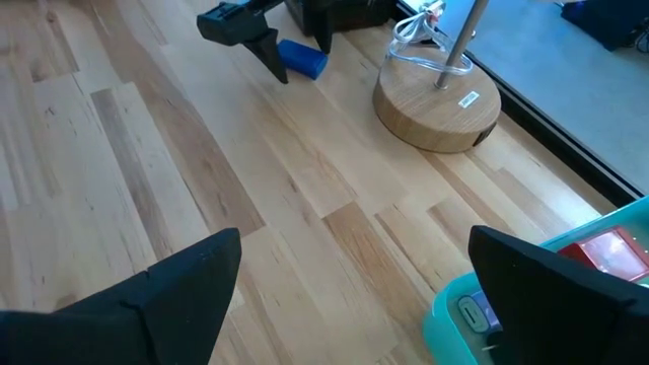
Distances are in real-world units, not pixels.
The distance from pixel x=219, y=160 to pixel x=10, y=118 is 8.2 inches.
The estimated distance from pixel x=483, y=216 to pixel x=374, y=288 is 5.2 inches.
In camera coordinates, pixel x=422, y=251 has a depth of 11.3 inches.
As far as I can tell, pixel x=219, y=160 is 12.4 inches from the camera.
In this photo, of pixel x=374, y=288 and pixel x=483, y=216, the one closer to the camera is pixel x=374, y=288.
